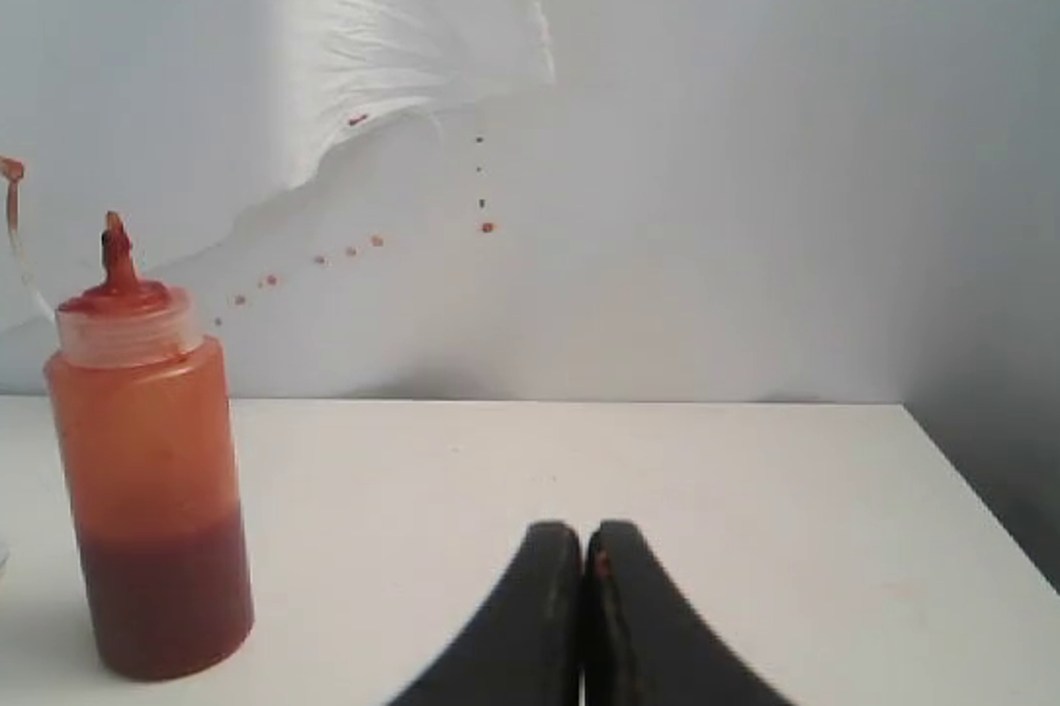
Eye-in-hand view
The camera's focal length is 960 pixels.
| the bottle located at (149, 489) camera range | 0.41 meters |
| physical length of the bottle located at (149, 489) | 0.21 meters |
